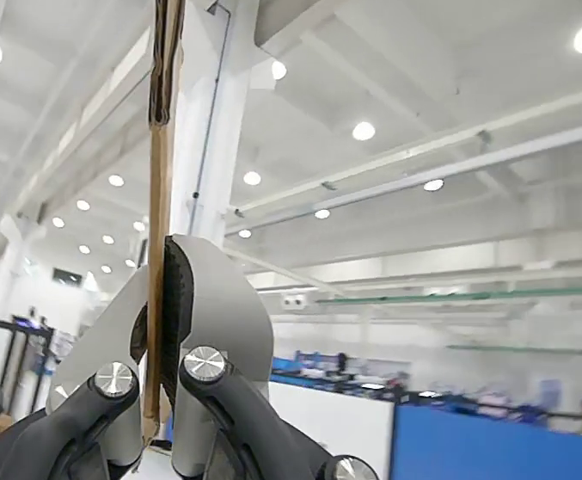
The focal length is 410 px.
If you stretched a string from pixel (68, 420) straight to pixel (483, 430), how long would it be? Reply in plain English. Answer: Pixel (68, 420) and pixel (483, 430) sit about 3.09 m from each other.
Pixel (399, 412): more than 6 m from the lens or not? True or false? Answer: false
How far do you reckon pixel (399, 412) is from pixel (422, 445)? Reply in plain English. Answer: Going straight from pixel (399, 412) to pixel (422, 445) covers 0.25 m.
